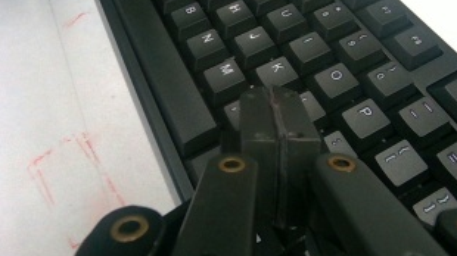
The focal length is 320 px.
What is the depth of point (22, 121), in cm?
14.6
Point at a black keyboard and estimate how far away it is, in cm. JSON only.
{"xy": [243, 5], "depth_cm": 14.9}
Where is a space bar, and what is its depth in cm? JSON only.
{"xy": [189, 121], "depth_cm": 12.3}
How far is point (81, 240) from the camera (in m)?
0.120
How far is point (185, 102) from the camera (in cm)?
12.8
